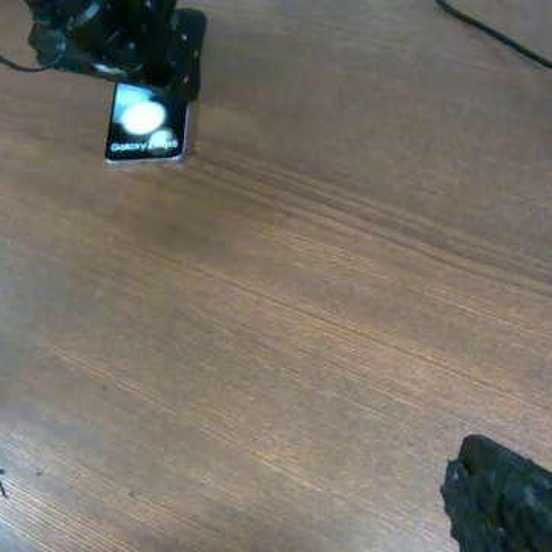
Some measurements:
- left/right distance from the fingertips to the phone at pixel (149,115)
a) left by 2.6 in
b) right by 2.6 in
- a
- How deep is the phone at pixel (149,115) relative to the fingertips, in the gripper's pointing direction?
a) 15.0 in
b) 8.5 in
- a
